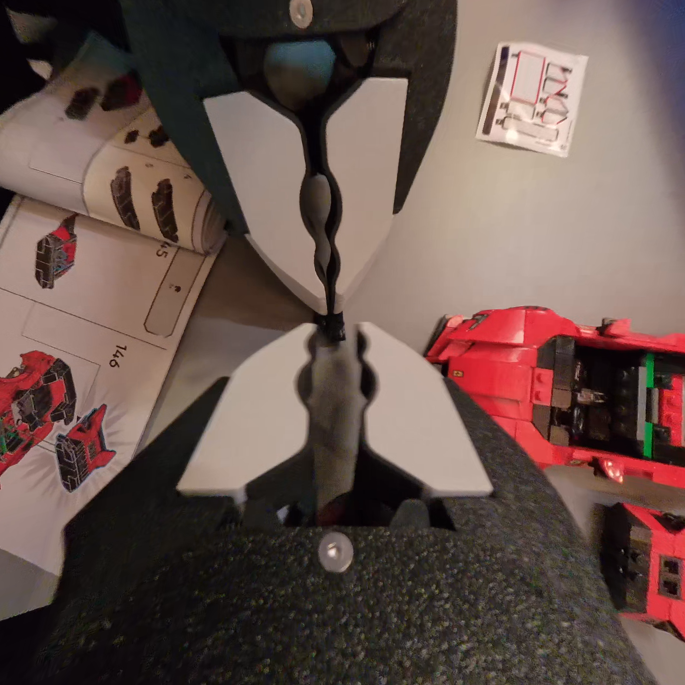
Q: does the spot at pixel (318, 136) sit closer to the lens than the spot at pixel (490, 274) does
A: yes
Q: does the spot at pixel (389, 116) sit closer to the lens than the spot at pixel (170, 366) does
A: yes
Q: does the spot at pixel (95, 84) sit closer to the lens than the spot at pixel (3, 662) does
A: no
